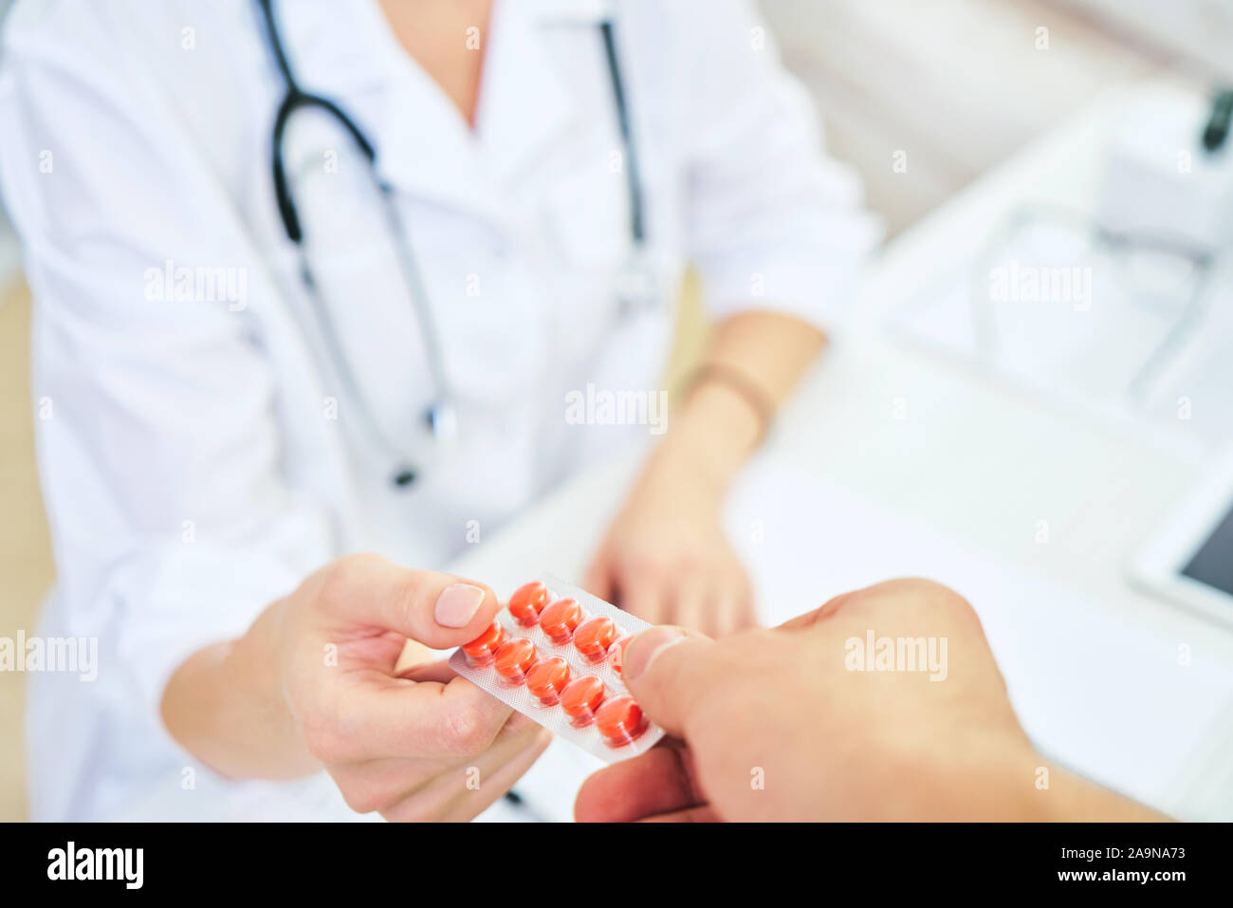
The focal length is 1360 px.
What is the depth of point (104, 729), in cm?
79.5
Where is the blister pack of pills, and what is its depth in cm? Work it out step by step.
Pixel: (563, 666)
Edge pixels: (500, 612), (653, 743)
Apparent size = sqrt((653 - 500)^2 + (743 - 612)^2) = 201 px
Actual size ≈ 8.0 cm
Depth = focal length * actual size / apparent size = 1360 * 8.0 / 201 = 54.1 cm
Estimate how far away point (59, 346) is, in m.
0.72
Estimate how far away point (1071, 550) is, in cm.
79.5
